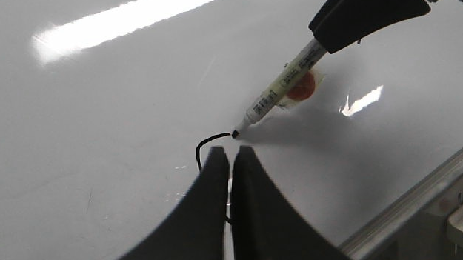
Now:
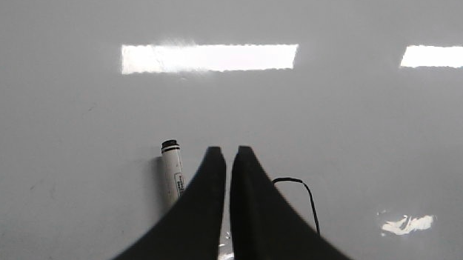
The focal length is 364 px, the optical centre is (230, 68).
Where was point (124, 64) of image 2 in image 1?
out of view
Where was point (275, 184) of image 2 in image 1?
[201, 149]
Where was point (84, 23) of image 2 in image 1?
out of view
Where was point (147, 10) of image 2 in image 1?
out of view
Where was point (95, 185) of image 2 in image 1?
out of view
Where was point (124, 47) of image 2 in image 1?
out of view
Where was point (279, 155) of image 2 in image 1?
[194, 116]
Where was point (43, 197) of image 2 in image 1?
out of view
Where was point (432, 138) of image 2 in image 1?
hidden
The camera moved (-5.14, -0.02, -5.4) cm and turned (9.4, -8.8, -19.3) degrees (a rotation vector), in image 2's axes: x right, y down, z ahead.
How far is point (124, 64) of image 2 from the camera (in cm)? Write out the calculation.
In image 1: out of view, so can't triangulate
Depth ≈ 34.0 cm
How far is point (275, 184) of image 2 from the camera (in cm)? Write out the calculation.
In image 1: (201, 149)
Lens distortion: small
Without the rotation = (201, 149) rotated by (-9.4, 8.8, 19.3) degrees = (219, 207)
Parallax in x = 219 − 275 = -56 px
Pixels from centre = 219 − 230 = -11 px
Depth = (focal length × move right − pixels from centre × move ahead) / parallax = (364 × (-5.14) − (-11) × (-5.4)) / (-56) = (-1870.96 − 59.4) / (-56) = -1930.36 / (-56) = 34.5 cm
